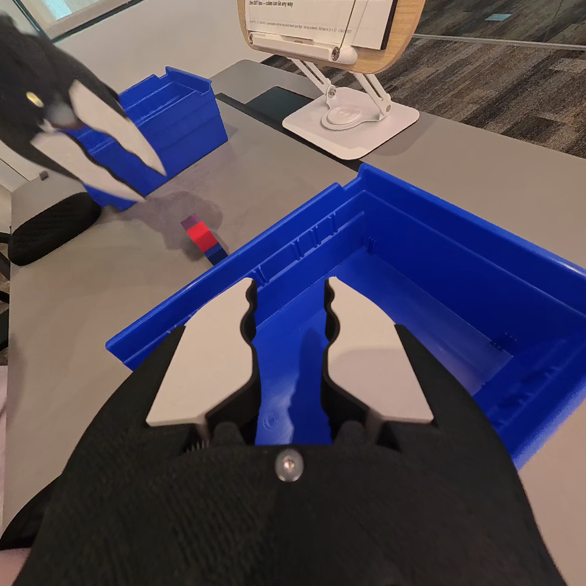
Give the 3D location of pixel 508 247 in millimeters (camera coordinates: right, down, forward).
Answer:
(148, -31, 168)

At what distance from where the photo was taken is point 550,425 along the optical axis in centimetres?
11.3

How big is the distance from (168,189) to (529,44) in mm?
2820

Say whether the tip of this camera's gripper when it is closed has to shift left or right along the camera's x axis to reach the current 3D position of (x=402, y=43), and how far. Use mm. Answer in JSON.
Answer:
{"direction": "right", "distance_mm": 113}

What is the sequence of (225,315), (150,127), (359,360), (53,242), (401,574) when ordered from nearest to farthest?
(401,574), (359,360), (225,315), (150,127), (53,242)

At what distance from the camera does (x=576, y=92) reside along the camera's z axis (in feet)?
4.604

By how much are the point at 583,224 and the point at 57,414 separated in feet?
2.066

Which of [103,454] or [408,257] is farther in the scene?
[408,257]

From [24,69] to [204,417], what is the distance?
31.5cm

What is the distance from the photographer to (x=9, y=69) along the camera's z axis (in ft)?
0.633

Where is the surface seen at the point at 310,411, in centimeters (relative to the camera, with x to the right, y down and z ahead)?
(1.7, 11.1, 23.0)

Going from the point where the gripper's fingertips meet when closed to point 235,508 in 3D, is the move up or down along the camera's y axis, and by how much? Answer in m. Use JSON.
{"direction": "down", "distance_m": 0.045}

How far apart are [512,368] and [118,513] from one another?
0.255m

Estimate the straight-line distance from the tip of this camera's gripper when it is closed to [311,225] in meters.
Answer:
0.114

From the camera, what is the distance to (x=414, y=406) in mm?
65

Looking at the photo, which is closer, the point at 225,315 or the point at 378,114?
the point at 225,315

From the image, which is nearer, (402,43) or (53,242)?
(402,43)

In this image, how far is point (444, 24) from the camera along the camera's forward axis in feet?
7.400

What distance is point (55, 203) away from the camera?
520 mm

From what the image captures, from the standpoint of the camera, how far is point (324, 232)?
0.842 ft

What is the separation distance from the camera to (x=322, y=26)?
0.297 metres

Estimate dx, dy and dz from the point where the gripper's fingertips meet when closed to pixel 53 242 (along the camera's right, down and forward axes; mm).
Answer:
(-447, -88, 316)

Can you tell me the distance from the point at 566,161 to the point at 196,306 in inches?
18.62

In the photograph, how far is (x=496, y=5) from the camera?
7.247ft

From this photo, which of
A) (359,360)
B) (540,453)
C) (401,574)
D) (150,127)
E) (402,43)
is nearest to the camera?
(401,574)

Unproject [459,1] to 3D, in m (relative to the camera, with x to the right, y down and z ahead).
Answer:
(1.656, -2.895, 2.441)

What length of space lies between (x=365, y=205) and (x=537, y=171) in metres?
0.245
